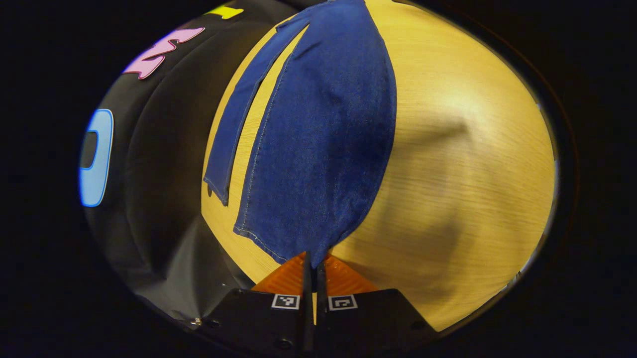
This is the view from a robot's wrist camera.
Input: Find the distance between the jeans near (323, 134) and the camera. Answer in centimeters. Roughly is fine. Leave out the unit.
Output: 13
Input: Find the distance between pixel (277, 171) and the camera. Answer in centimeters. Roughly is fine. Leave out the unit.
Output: 17
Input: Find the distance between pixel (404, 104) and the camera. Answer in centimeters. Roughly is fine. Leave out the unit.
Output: 9
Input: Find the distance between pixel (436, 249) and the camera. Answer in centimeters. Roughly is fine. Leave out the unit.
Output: 8
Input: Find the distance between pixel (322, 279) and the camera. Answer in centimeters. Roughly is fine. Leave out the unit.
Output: 9
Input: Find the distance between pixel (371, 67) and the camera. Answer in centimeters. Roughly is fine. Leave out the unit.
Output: 10
